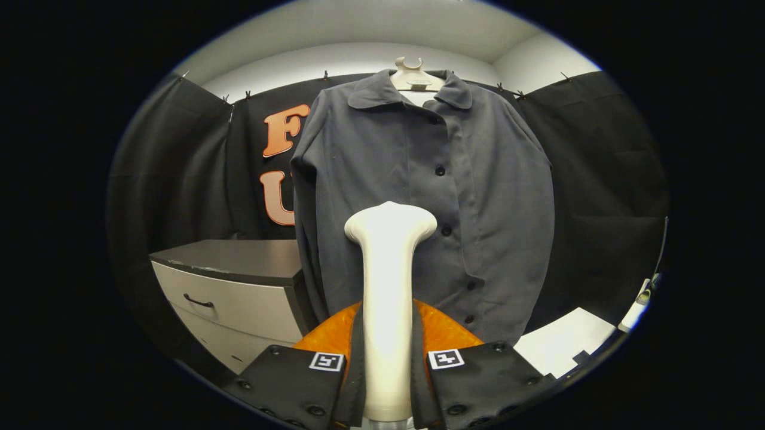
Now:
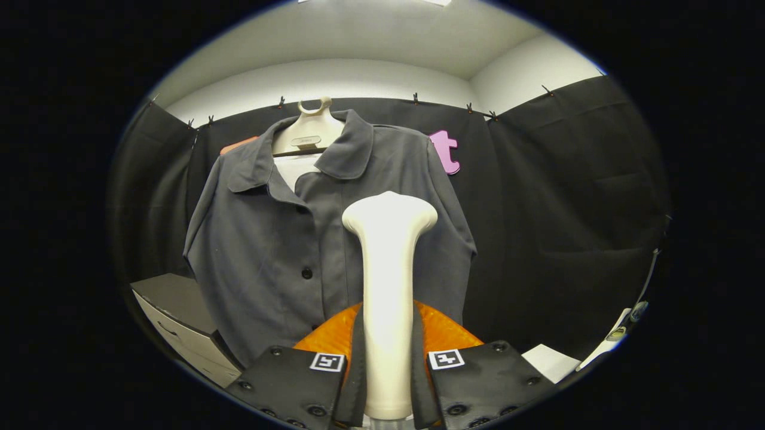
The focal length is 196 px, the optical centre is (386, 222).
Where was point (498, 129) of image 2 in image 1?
[527, 106]
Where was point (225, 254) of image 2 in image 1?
[347, 159]
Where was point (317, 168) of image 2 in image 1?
[436, 99]
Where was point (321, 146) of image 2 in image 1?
[429, 89]
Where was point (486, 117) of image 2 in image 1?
[515, 95]
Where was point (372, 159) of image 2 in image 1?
[473, 100]
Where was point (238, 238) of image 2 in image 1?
[365, 144]
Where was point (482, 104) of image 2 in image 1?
[508, 84]
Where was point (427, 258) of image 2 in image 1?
[524, 167]
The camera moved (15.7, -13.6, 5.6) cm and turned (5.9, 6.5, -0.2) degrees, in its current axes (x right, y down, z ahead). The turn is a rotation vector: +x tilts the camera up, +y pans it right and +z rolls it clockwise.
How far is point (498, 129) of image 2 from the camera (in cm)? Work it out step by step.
Match in image 1: (527, 106)
Lens distortion: too large to triangulate
Depth ≈ 101.1 cm
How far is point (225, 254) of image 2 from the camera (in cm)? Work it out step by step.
Match in image 1: (347, 159)
Lens distortion: too large to triangulate
Depth ≈ 22.3 cm
